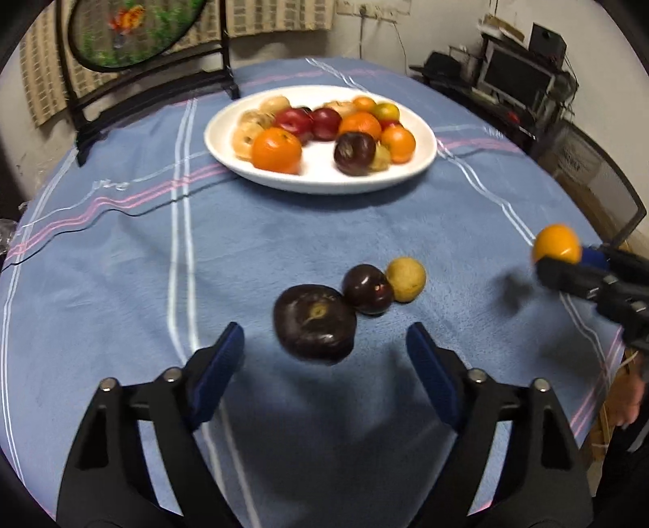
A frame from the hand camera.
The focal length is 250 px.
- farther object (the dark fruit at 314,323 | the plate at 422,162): the plate
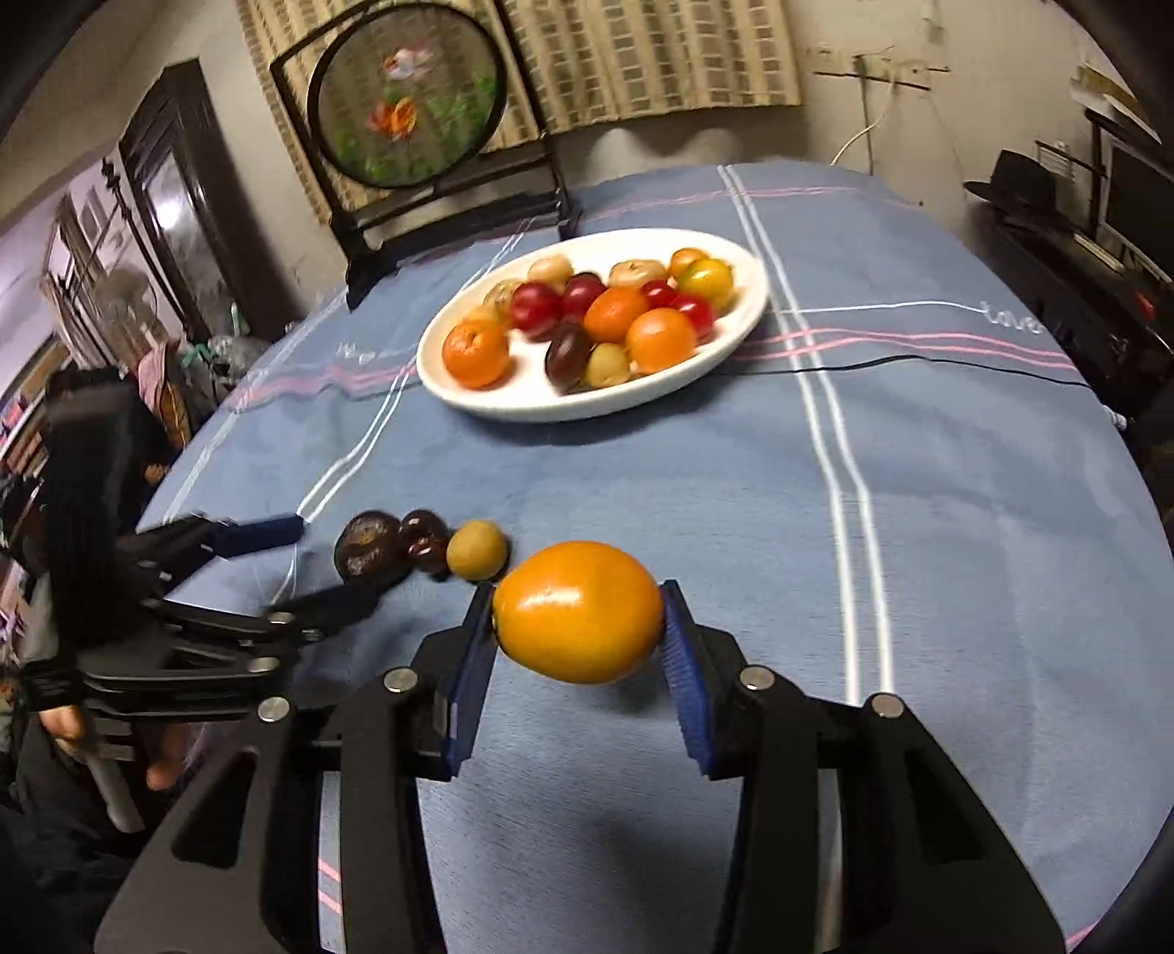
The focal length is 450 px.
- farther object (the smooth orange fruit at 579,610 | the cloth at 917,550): the cloth
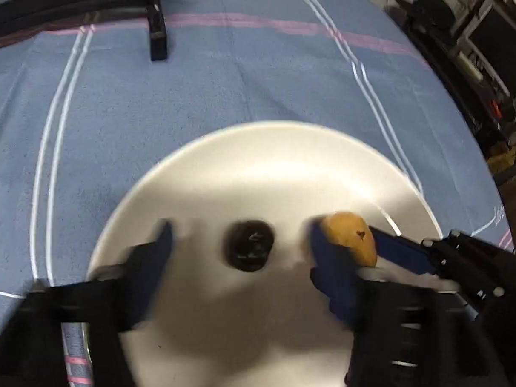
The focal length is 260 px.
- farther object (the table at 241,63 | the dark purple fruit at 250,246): the table
